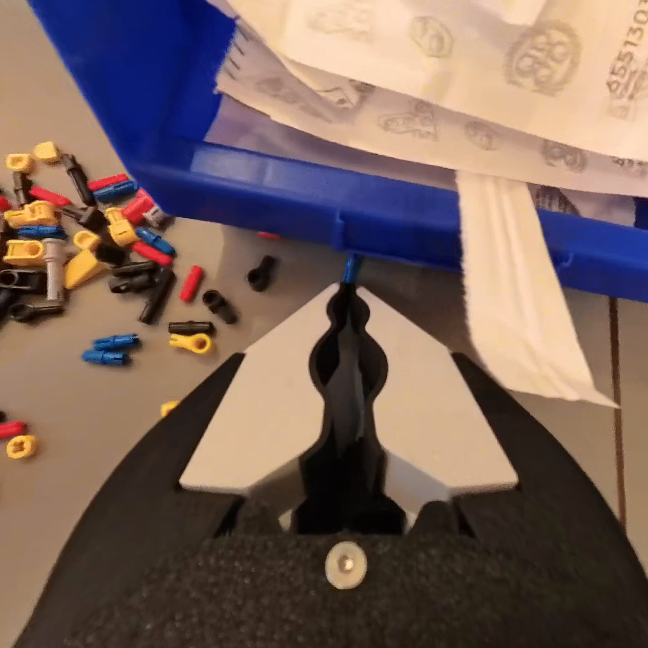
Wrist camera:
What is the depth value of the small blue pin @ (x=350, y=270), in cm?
Approximately 15.0 cm.
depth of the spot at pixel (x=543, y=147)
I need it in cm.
Approximately 11.4 cm.
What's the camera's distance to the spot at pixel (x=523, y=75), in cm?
Approximately 9.4 cm.
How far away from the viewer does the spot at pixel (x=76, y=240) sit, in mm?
Approximately 153 mm.
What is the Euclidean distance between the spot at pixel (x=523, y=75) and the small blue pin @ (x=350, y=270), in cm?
Approximately 8.5 cm.
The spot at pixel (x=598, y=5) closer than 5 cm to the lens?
No.
